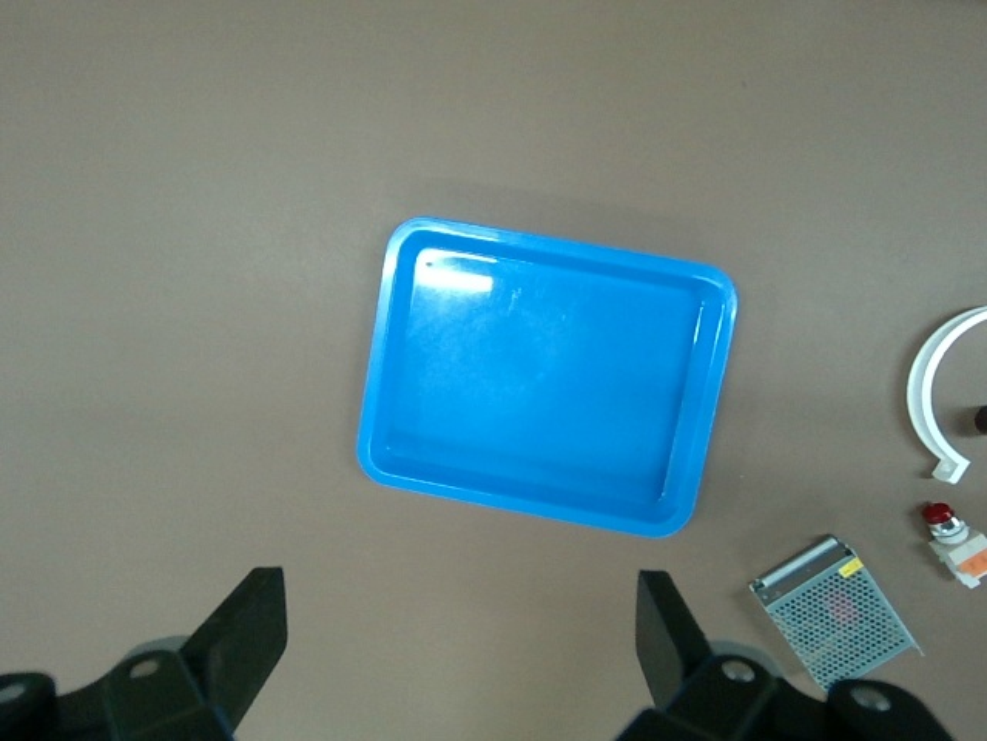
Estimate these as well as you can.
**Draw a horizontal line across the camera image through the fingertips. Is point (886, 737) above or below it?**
below

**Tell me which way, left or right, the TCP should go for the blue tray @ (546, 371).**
right

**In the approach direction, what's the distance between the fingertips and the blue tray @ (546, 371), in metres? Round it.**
0.44 m

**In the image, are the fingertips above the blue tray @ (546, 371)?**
no

